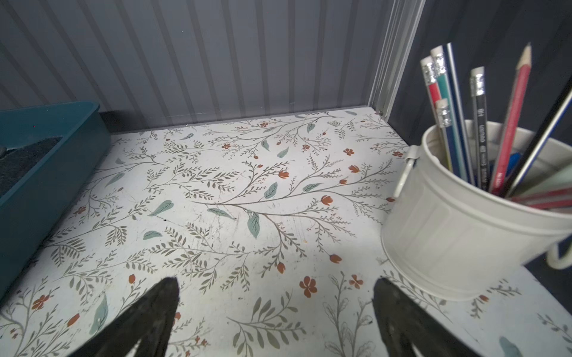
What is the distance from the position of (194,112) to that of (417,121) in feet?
1.417

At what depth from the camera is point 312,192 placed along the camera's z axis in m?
0.276

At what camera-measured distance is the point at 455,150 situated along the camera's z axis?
0.149m

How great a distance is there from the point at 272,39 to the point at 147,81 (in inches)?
9.91

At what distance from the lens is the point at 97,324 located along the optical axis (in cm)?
17.7

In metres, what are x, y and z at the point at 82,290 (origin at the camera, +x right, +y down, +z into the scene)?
(-0.192, 0.107, 0.198)

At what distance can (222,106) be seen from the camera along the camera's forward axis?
0.429m

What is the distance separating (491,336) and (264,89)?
42.7 centimetres

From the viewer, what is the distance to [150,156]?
1.142ft

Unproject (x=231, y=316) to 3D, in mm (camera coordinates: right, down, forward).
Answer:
(-40, 117, 177)

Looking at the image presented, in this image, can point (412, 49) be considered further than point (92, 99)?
No

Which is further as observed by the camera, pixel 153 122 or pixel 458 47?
pixel 153 122

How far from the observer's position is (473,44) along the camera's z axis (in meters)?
0.252

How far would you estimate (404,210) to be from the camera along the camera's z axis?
0.181 metres

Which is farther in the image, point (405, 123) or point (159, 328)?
point (405, 123)

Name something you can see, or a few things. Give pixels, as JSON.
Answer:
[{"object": "fuzzy insole", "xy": [24, 158]}]

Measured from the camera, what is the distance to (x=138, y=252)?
22.4 centimetres

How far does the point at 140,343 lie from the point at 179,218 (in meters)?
0.190
